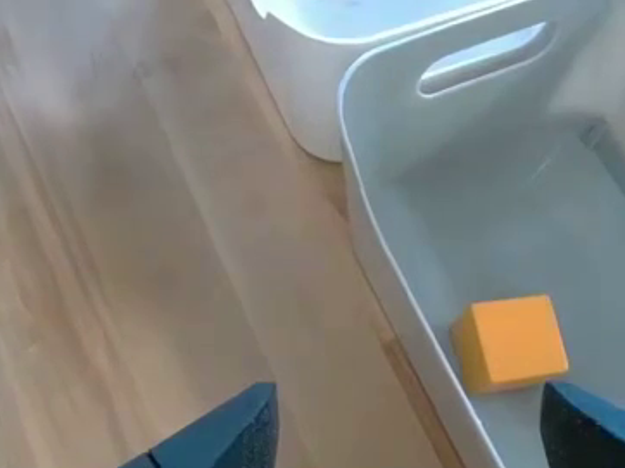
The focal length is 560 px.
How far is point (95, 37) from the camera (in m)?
0.26
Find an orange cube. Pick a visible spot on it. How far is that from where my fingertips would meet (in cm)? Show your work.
Where the fingertips would meet: at (416, 405), depth ≈ 10.9 cm
Orange cube: at (511, 342), depth ≈ 20.2 cm
Forward = object depth − fingertip depth = 20.2 − 10.9 = 9.3 cm
Right of the fingertips ≈ 4.3 cm
Down from the fingertips ≈ -0.7 cm
Straight-line distance = √(forward² + right² + down²) = √(9.3² + 4.3² + (-0.7)²) = 10.3 cm
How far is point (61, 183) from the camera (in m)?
0.24
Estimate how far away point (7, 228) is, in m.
0.23
